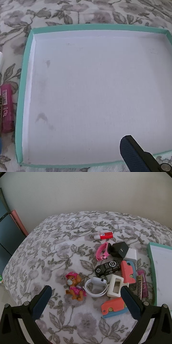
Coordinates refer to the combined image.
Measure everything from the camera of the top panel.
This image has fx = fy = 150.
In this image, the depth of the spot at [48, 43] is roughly 26.4 cm.
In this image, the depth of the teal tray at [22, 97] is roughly 19.0 cm.
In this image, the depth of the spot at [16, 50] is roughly 26.0 cm.
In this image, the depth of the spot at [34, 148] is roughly 17.9 cm.
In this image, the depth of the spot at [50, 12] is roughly 31.3 cm.
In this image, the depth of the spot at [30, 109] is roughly 20.4 cm.
